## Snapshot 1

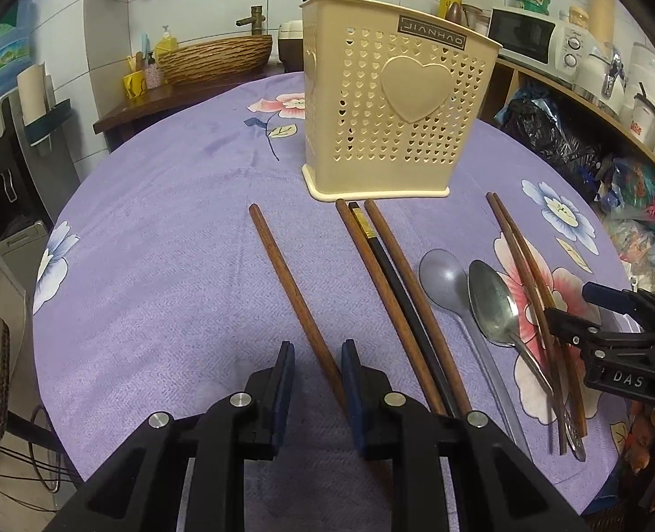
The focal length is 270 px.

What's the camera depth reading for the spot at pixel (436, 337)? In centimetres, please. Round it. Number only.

13

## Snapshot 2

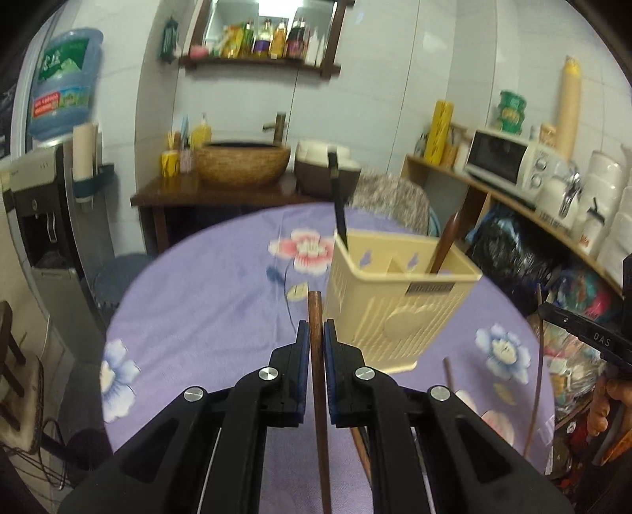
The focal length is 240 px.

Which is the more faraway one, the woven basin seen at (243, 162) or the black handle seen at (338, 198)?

woven basin

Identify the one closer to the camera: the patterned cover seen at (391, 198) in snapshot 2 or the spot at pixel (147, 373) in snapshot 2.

spot at pixel (147, 373) in snapshot 2

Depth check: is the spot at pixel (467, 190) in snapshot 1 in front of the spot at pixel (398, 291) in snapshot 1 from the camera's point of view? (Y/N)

N

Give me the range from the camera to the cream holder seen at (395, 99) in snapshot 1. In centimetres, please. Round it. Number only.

15

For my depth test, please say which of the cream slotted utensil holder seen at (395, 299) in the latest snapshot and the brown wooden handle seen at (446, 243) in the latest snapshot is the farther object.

brown wooden handle

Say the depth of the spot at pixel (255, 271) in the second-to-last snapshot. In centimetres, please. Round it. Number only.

16

